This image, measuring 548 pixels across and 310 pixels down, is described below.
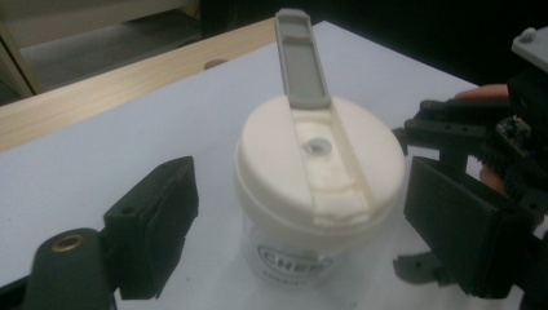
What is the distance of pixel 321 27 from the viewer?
514mm

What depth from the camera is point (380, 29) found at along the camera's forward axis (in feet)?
2.337

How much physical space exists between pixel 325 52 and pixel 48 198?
1.311ft

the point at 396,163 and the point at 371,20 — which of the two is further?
the point at 371,20

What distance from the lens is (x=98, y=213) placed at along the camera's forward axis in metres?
0.217

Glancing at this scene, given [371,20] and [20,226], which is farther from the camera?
[371,20]

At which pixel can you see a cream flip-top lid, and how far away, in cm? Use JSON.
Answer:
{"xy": [319, 171], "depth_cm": 12.2}

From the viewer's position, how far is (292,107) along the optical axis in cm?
15.1

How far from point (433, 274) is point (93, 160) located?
272 millimetres

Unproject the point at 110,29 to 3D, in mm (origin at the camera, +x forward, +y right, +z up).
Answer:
(1720, -1012, 781)

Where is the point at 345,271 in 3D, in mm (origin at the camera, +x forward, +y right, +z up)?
(209, 53, -87)

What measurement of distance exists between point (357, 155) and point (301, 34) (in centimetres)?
10.1

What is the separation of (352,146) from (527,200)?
95mm

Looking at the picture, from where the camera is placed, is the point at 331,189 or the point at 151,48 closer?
the point at 331,189

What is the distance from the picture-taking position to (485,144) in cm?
17.0

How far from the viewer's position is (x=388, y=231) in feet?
0.776

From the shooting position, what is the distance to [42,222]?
20.7cm

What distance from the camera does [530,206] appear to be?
0.139 metres
